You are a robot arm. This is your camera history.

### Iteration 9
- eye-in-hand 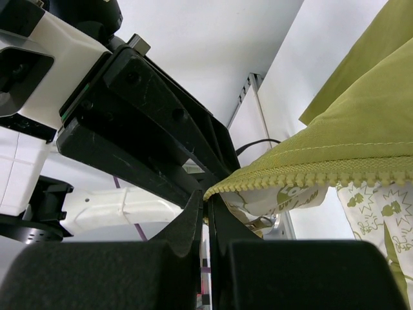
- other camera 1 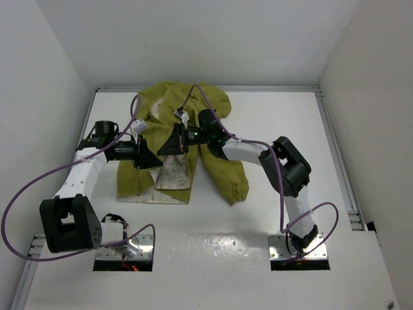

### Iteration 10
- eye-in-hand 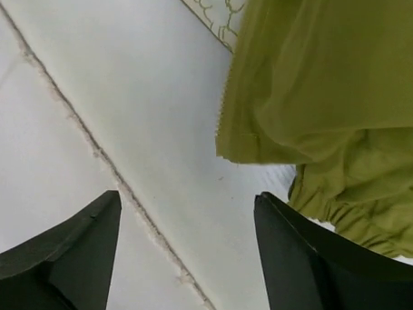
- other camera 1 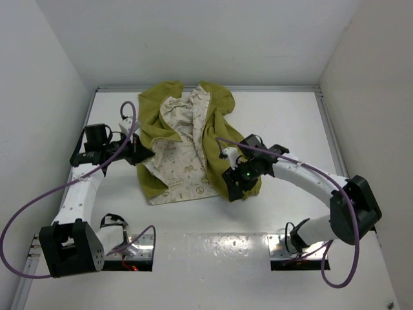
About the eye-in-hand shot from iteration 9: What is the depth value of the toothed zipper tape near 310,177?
That's 100 millimetres.

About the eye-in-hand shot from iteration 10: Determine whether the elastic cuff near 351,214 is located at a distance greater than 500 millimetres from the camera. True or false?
false

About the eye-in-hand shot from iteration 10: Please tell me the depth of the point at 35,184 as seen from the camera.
348 millimetres.

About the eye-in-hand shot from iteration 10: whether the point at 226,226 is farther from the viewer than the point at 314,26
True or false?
true

